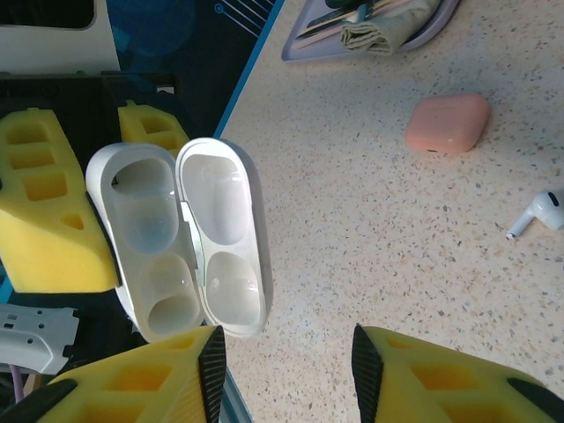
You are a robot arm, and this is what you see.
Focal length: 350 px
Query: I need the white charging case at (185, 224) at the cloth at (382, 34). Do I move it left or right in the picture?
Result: Right
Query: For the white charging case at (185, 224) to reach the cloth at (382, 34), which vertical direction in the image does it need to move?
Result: Up
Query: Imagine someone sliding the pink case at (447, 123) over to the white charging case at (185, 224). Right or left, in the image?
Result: Left
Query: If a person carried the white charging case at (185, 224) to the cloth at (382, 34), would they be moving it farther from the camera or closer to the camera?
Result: Farther
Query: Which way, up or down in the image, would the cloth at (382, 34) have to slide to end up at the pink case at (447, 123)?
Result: Down
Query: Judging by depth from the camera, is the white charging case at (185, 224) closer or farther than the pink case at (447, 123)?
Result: Closer
